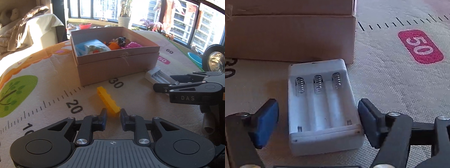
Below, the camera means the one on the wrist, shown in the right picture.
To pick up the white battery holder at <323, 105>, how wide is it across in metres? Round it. 0.04
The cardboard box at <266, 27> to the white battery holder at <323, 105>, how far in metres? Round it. 0.09
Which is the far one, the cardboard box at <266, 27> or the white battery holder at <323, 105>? cardboard box
